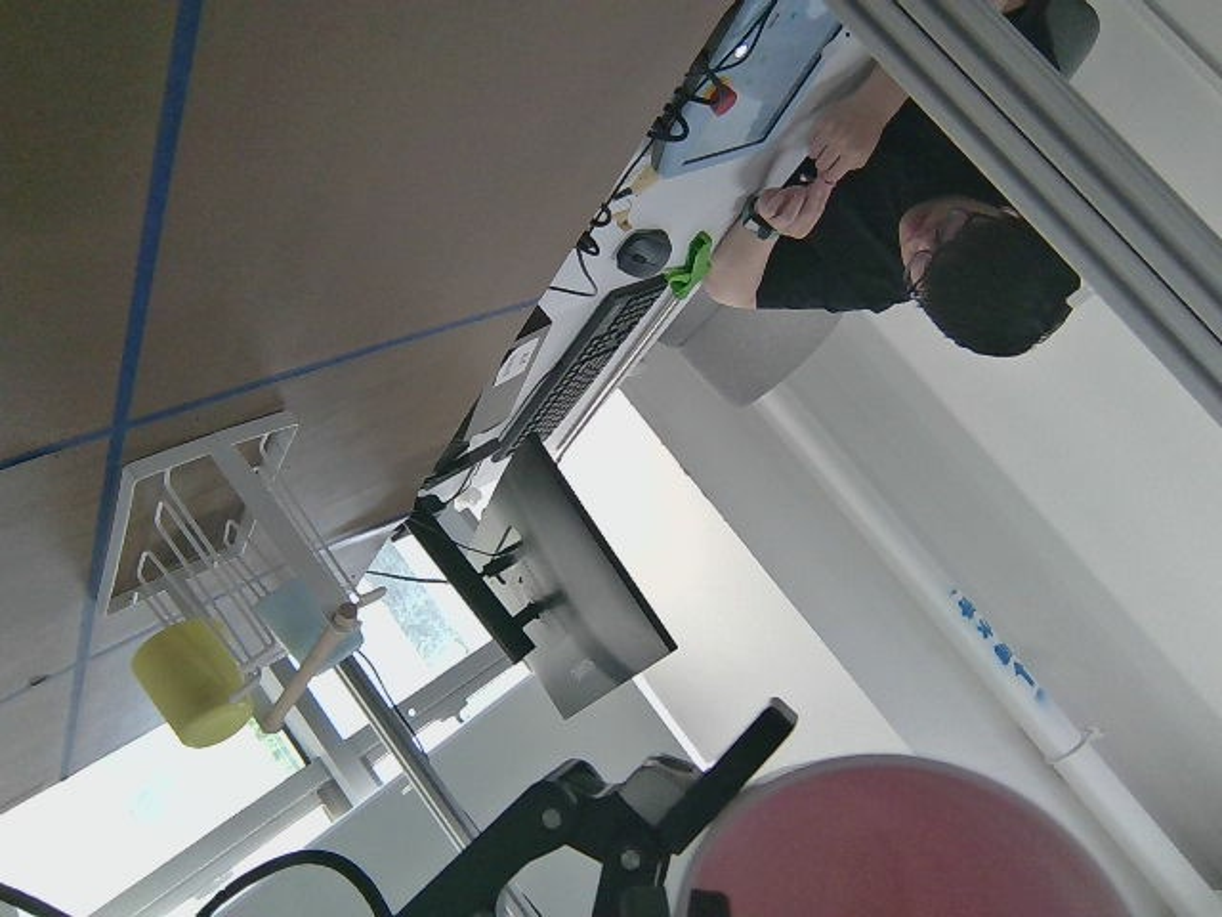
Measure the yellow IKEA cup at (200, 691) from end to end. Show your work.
Real span ≈ 10.0 cm
Edge pixels: (160, 631), (230, 736)
Span in the image = sqrt((230 - 160)^2 + (736 - 631)^2) = 126 px
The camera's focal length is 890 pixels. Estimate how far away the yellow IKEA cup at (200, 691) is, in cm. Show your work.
Distance from the camera = focal length * real span / span in the image = 890 * 10.0 / 126 = 70.6 cm
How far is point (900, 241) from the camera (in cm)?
135.5
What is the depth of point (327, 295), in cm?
60.2
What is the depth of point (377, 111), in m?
0.483
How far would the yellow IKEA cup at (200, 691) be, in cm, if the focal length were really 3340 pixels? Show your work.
Distance from the camera = focal length * real span / span in the image = 3340 * 10.0 / 126 = 265.1 cm
